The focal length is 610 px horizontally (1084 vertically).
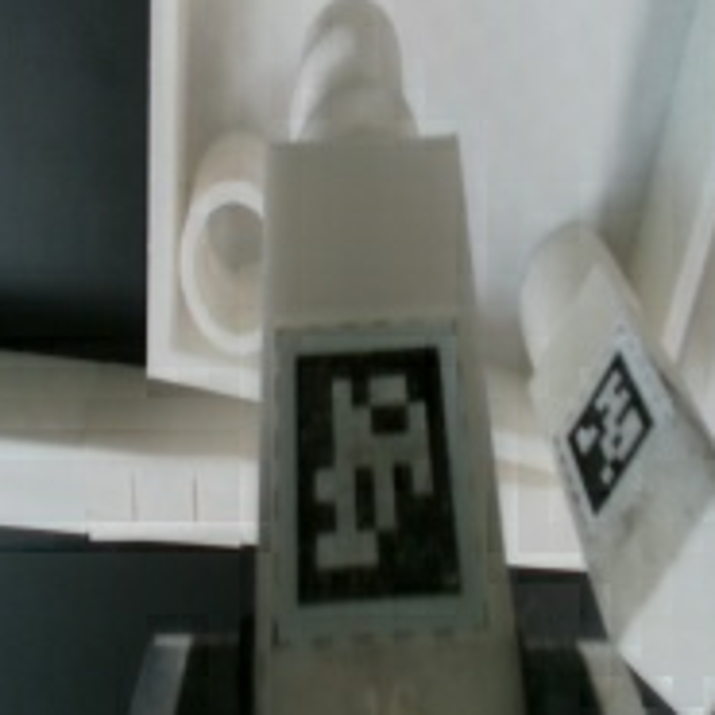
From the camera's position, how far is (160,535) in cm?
20.4

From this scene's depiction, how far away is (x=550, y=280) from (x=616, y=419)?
0.158 feet

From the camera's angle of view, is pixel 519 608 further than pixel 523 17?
Yes

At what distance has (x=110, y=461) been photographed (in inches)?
7.68

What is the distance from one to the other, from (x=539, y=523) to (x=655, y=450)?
6.8 cm

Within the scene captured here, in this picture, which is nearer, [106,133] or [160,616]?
[106,133]

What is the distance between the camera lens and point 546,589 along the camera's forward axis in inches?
10.46

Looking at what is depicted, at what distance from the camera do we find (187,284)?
0.182 metres

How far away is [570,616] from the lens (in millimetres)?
271

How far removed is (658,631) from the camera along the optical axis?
144mm

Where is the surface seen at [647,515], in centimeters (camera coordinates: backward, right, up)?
(-14.7, 6.8, -2.1)

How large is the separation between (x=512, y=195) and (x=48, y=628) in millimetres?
211

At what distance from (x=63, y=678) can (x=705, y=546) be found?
0.247m

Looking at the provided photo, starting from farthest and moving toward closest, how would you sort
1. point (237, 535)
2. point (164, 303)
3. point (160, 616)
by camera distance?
point (160, 616), point (237, 535), point (164, 303)

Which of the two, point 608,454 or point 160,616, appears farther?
point 160,616

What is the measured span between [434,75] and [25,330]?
15.0 centimetres

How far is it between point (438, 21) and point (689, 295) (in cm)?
9.4

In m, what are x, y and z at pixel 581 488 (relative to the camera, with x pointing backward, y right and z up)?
(-0.165, 0.060, -0.020)

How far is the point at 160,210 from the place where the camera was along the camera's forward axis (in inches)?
6.95

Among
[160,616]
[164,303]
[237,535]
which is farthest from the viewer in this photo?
[160,616]

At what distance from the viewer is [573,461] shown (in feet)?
0.559

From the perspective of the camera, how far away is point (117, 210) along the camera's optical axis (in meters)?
0.202

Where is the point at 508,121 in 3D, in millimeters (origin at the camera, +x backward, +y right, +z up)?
(-200, 49, 43)
